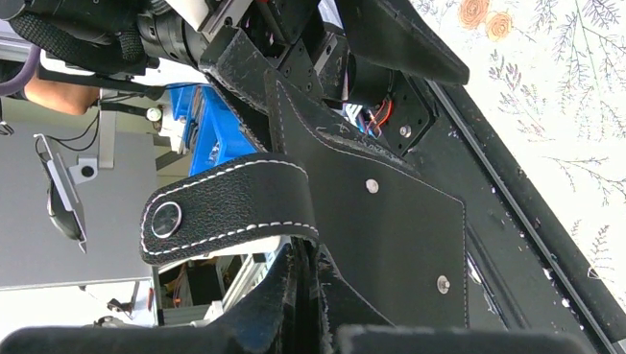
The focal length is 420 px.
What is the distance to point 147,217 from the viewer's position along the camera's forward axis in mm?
108

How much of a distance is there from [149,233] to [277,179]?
36 millimetres

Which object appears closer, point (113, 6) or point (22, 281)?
point (113, 6)

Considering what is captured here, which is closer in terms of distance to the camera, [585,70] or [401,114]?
[585,70]

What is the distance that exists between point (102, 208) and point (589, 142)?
2391 millimetres

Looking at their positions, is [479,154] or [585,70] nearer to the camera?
[585,70]

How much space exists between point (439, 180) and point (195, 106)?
642 mm

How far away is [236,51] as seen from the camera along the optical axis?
0.560ft

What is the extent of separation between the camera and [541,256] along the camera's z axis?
0.354 metres

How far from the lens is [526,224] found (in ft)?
1.205

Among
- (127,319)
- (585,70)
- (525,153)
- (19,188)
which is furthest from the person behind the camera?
(127,319)

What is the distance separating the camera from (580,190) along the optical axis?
12.90 inches

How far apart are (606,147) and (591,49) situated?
0.254 feet

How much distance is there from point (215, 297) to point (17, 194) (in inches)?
50.55

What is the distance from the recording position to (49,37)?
200mm

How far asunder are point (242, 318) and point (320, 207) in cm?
7.8

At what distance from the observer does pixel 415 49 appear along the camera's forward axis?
230mm

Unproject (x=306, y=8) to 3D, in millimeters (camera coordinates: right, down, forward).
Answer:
(-3, -87, 218)

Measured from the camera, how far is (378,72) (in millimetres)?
498

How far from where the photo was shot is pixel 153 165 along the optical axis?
8.260 feet

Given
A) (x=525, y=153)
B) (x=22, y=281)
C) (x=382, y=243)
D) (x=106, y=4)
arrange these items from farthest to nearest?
1. (x=22, y=281)
2. (x=525, y=153)
3. (x=106, y=4)
4. (x=382, y=243)

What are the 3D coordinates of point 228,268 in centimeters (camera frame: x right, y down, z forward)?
(-56.5, 61.5, 276.0)

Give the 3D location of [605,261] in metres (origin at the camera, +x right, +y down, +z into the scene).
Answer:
(0.219, 0.063, 0.308)
